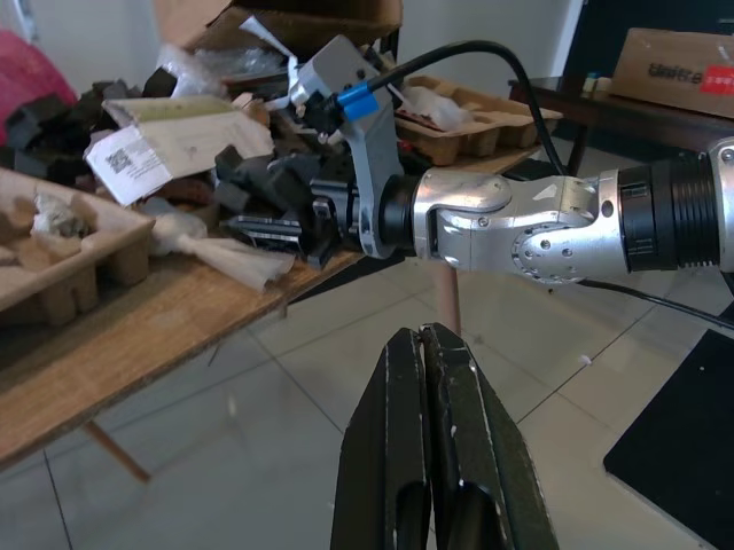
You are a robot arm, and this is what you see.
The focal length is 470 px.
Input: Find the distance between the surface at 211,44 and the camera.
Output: 53.1 cm.
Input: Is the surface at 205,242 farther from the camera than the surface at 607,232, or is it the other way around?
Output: The surface at 205,242.
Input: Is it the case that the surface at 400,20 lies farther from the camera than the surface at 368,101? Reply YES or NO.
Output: YES.
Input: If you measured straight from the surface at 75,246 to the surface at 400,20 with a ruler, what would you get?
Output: 48.2 cm.
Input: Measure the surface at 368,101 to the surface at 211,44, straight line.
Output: 37.7 cm.
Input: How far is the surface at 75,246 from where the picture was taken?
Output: 33.3 cm.
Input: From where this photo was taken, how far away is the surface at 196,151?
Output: 40.4 cm.
